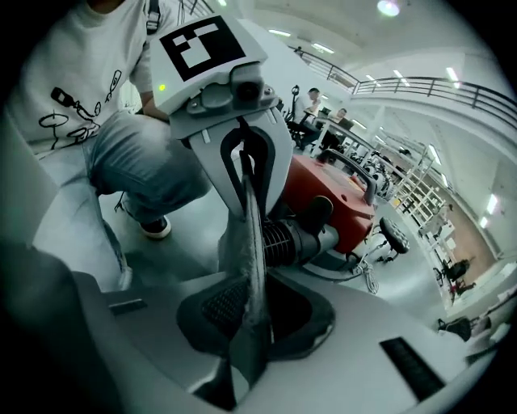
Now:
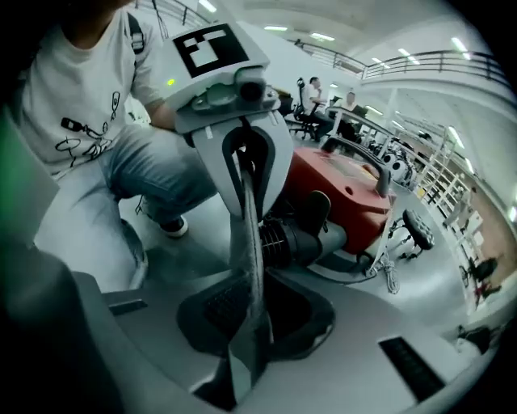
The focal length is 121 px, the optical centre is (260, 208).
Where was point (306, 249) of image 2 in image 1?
[308, 248]
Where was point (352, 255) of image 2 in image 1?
[342, 254]
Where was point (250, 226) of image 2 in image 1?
moved
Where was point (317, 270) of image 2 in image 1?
[312, 269]
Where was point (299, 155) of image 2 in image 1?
[299, 161]
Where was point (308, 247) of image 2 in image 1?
[309, 245]
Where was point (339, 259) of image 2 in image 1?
[332, 257]
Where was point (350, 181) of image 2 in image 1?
[343, 189]
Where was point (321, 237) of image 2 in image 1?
[320, 237]
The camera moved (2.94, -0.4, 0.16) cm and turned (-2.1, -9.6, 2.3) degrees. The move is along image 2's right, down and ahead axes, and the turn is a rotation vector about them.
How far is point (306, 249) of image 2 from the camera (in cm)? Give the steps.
In image 1: (308, 248)
Lens distortion: small
Without the rotation = (308, 248) rotated by (2.1, 9.6, -2.3) degrees = (334, 244)
Parallax in x = 334 - 306 = 28 px
Pixels from centre = 334 - 260 = 74 px
Depth = (focal length * move right - pixels from centre * move ahead) / parallax = (121 * 2.94 - 74 * 0.16) / 28 = (355.74 - 11.84) / 28 = 343.9 / 28 = 12.3 cm
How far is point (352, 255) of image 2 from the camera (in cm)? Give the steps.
In image 1: (342, 254)
Lens distortion: too large to triangulate
Depth ≈ 14.3 cm
